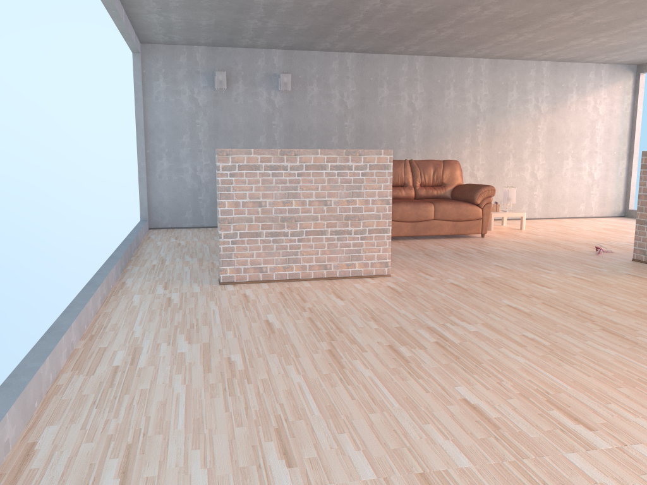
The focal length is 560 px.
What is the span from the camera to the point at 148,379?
8.31ft

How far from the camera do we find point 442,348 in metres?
2.96

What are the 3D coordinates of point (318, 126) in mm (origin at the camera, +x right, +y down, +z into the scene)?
(-77, -1668, 8063)

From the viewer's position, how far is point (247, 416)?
2.18m

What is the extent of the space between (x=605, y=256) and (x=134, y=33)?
19.2 ft

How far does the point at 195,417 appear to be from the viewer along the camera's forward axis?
217 cm

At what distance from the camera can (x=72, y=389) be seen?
2429 mm

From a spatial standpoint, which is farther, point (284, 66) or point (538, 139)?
point (538, 139)

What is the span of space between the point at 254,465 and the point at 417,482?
526 mm

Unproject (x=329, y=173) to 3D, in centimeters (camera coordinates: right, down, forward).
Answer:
(5, -55, 447)

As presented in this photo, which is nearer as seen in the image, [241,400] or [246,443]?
[246,443]

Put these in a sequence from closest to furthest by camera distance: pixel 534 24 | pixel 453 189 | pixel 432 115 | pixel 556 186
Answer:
pixel 534 24, pixel 453 189, pixel 432 115, pixel 556 186

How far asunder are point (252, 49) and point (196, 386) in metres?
6.20

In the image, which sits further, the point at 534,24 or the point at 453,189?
the point at 453,189

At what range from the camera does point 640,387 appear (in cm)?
246

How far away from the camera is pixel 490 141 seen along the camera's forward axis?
8.69 m

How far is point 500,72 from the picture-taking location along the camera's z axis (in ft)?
28.1

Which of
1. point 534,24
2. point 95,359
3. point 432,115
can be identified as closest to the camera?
point 95,359

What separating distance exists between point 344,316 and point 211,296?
3.49 ft

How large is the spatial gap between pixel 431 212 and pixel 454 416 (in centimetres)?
477

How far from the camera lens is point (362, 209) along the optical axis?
4579 mm

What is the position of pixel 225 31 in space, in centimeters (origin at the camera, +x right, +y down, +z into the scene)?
(-116, -251, 665)

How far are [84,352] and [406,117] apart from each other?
21.2 ft
